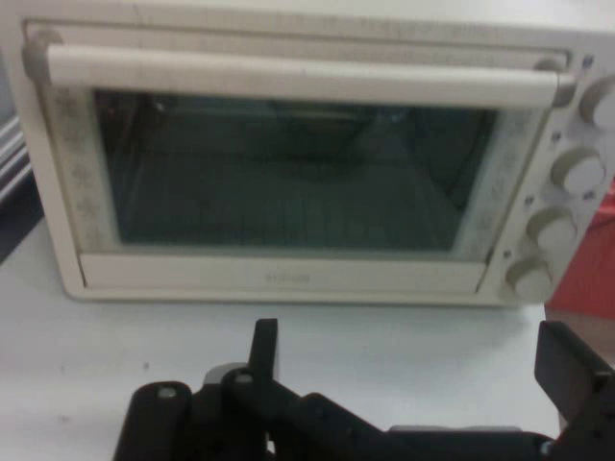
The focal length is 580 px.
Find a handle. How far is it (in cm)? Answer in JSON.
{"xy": [299, 83], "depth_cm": 39.0}
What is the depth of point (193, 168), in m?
0.500
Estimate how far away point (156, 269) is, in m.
0.564
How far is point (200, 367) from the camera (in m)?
0.555
